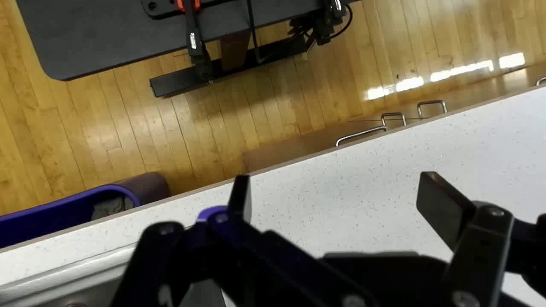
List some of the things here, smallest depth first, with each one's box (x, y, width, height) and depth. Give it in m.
1. stainless steel sink: [0, 244, 226, 63]; 0.414 m
2. black desk: [17, 0, 307, 80]; 0.421 m
3. purple object: [0, 172, 171, 76]; 0.806 m

